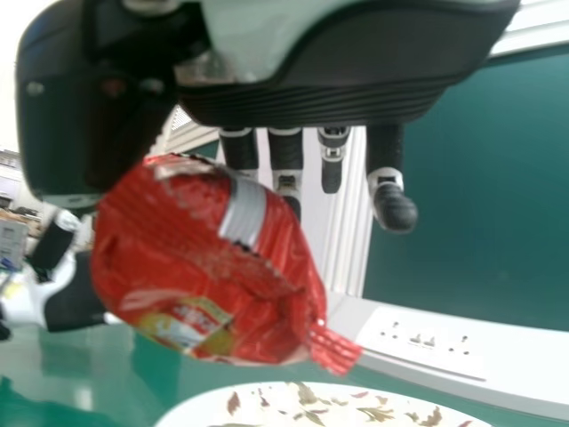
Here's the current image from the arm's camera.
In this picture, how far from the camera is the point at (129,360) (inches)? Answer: 13.4 in
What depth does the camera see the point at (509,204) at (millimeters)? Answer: 445 mm
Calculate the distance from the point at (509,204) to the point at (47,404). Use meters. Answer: 0.597 m
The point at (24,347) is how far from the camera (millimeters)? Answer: 277 mm
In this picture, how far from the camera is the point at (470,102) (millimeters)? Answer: 507 mm
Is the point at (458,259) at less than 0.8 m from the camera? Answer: Yes
